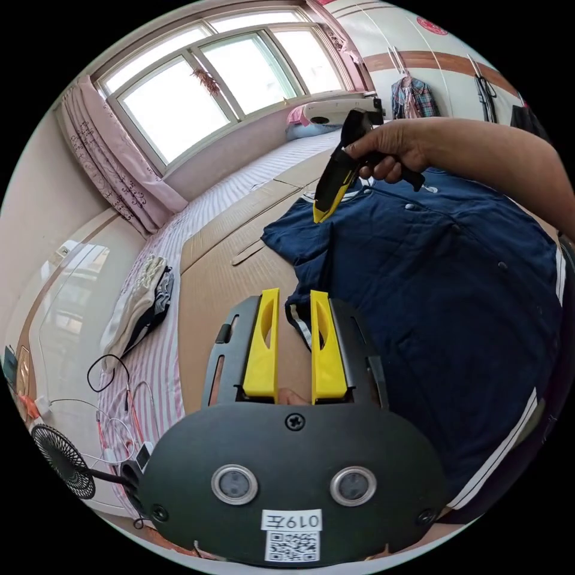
Query: Need depth of the surface at [429, 336] from the camera.
Result: 0.184m
Query: depth from camera for the surface at [384, 198]
Result: 0.374m
Query: how much behind the surface at [329, 258] is the surface at [306, 178]
Result: 0.342m
